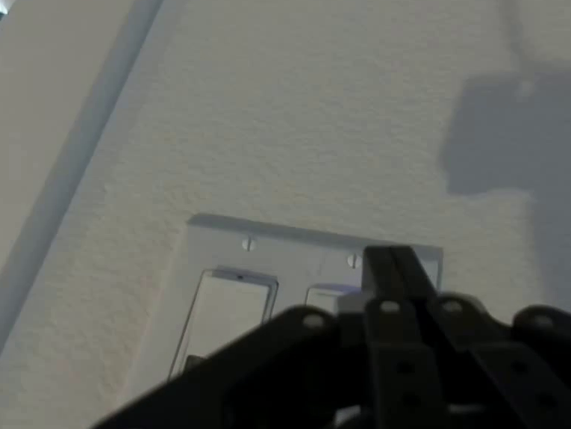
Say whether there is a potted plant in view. No, there is no potted plant in view.
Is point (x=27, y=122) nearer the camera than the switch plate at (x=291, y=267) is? Nope
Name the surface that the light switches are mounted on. A textured, light-colored wall.
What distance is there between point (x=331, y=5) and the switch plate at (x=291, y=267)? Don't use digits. Seventeen centimetres
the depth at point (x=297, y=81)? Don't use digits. Twenty-nine centimetres
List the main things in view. Wall, switch plate, light switches, screws, pale trim, black gripper.
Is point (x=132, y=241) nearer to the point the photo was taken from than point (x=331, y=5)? Yep
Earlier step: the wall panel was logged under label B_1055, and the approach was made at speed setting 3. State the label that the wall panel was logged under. The wall panel was logged under label B_1055.
